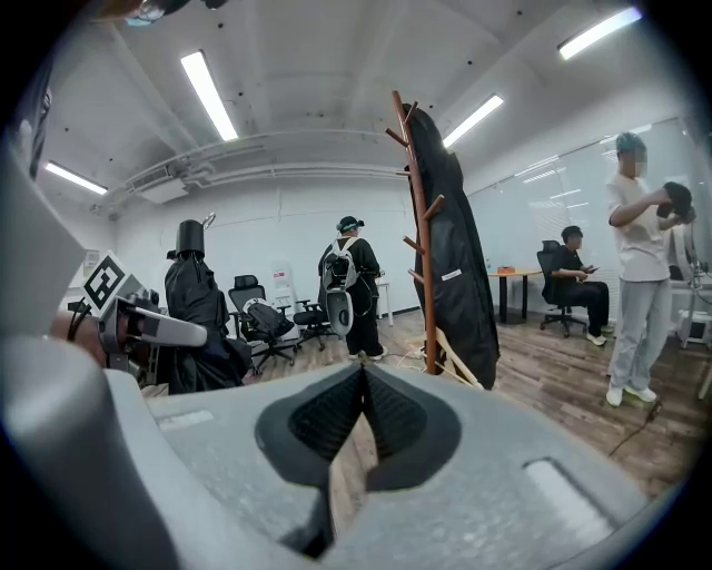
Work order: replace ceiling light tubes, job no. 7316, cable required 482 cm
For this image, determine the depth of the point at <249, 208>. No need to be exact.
about 2.7 m
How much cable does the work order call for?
482 cm
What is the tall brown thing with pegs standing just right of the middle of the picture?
It is a wooden coat rack.
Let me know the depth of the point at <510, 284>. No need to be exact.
about 2.5 m
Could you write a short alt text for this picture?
Fisheye view over a gripper's jaws into a white room with a wood-look floor, where two people stand and one sits.
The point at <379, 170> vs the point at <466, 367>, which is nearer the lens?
the point at <466, 367>
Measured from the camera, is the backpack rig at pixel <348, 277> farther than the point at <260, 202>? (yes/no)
no
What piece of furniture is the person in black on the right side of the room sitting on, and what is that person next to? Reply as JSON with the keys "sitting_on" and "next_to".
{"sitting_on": "office chair", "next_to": "table"}
